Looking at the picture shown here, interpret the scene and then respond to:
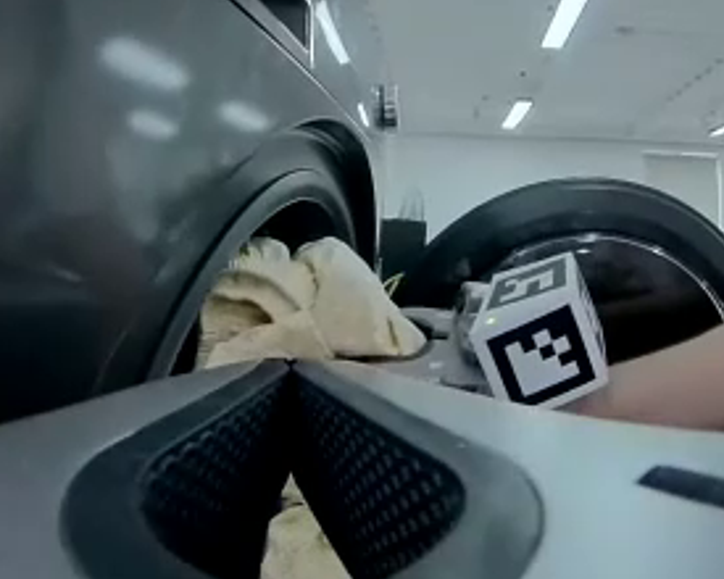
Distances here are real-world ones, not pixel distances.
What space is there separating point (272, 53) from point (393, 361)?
0.210m

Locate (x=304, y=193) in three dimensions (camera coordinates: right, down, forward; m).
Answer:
(-0.040, -0.066, 0.269)

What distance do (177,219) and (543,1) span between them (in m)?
3.549

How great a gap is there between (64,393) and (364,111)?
1.154 feet

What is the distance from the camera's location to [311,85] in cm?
20.8

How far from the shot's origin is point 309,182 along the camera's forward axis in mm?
277

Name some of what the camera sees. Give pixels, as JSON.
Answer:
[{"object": "cloth", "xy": [304, 293]}]

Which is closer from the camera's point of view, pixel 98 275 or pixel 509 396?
pixel 98 275

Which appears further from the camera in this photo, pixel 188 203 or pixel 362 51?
pixel 362 51

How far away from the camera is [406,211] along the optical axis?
12.569ft

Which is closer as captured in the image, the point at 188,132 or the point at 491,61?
the point at 188,132

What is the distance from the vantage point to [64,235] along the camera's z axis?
85 mm

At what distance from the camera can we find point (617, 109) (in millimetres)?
4575

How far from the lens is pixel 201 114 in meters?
0.125

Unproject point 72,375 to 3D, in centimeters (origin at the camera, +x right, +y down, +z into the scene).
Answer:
(-7.9, 2.9, 9.7)

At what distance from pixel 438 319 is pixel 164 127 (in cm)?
25.8

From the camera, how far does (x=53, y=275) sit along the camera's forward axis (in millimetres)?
85

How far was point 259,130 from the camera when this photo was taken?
0.165 m
